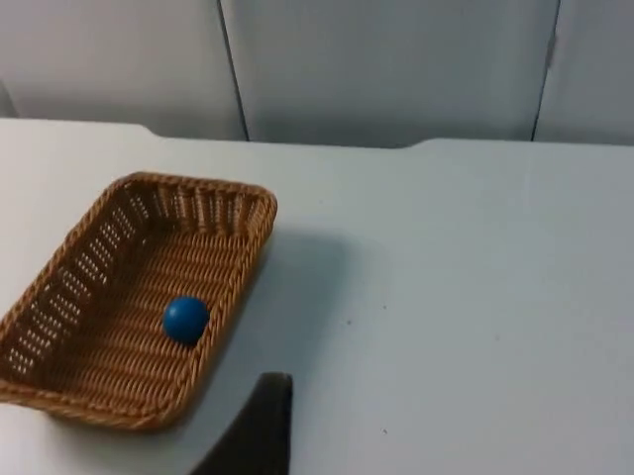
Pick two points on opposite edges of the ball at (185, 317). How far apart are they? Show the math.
Physical span: about 4.1 cm
Endpoints: (174, 341), (195, 298)
Span in pixels = sqrt((195 - 174)^2 + (341 - 298)^2) = 48 px
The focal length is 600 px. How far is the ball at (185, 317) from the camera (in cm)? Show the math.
Depth = focal length * physical span / span in pixels = 600 * 4.1 / 48 = 51.2 cm
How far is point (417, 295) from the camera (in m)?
0.576
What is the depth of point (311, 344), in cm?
54.2
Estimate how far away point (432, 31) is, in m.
0.707
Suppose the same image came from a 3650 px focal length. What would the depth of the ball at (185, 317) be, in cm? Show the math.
Depth = focal length * physical span / span in pixels = 3650 * 4.1 / 48 = 311.8 cm
